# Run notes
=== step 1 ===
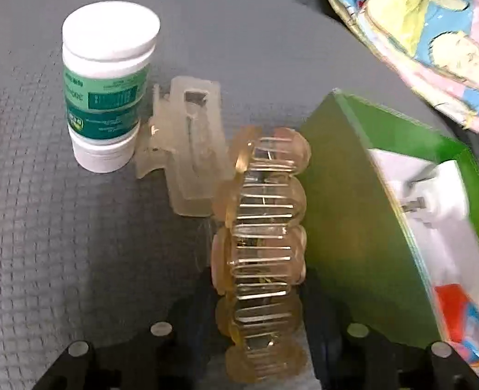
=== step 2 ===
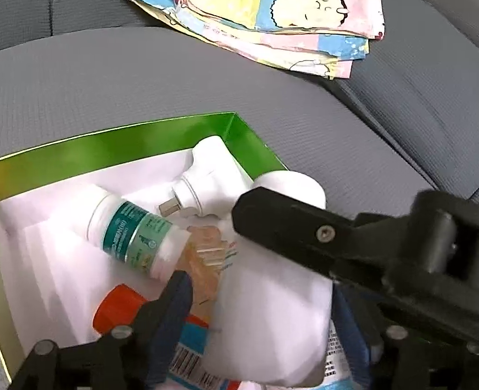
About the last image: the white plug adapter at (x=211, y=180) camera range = 20.8cm
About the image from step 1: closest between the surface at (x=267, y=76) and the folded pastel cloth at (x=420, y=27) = the surface at (x=267, y=76)
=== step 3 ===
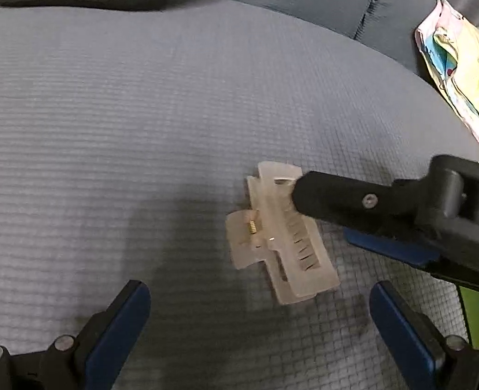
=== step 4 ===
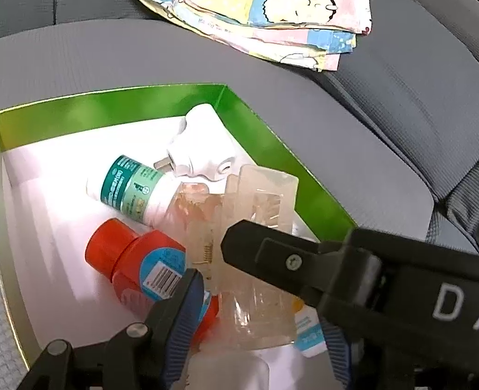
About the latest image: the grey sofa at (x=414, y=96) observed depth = 48.4cm
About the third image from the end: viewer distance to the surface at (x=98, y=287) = 16.7cm
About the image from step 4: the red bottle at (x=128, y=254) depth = 13.7cm
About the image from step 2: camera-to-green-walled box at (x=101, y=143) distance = 16.7cm
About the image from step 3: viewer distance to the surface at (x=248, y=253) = 16.1cm
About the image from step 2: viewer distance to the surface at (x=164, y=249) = 16.4cm
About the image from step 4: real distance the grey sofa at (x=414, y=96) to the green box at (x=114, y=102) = 55.9cm
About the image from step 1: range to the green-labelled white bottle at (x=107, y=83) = 9.3cm
